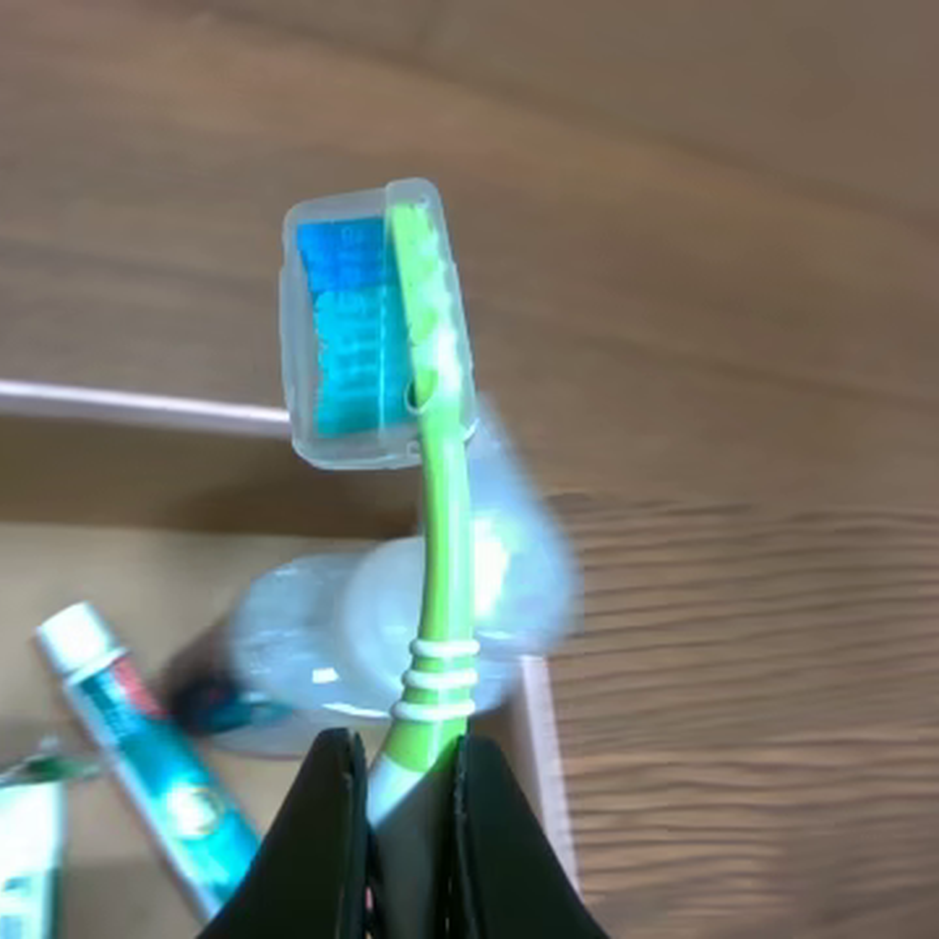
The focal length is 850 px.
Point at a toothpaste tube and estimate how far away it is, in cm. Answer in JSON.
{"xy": [204, 835], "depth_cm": 26.0}
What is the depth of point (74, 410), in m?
0.216
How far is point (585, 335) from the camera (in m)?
0.446
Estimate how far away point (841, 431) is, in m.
0.505
